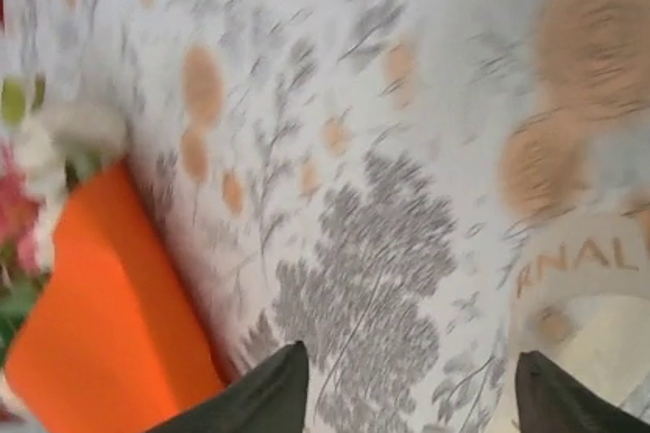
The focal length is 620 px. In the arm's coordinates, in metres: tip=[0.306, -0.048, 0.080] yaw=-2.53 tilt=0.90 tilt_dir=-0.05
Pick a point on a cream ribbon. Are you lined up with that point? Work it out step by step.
Cream ribbon: at (586, 276)
Going straight down, the gripper lands at: (556, 292)
Gap right in the picture ≈ 0.011 m
Gap up in the picture ≈ 0.009 m
Picture right, in the arm's axes = (cos(yaw), sin(yaw)) = (cos(-2.53), sin(-2.53)) = (-0.819, -0.574)
Picture up, in the arm's axes = (-sin(yaw), cos(yaw)) = (0.574, -0.819)
Move = gap right · picture right + gap up · picture up = 0.011 · (-0.819, -0.574) + 0.009 · (0.574, -0.819) = (-0.004, -0.014) m
Target = tip + move = (0.306, -0.048) + (-0.004, -0.014) = (0.302, -0.062) m
Length of the move = √((-0.004)² + (-0.014)²) = 0.015 m
Lined up (within 0.02 m)? 0.015 < 0.02, so yes
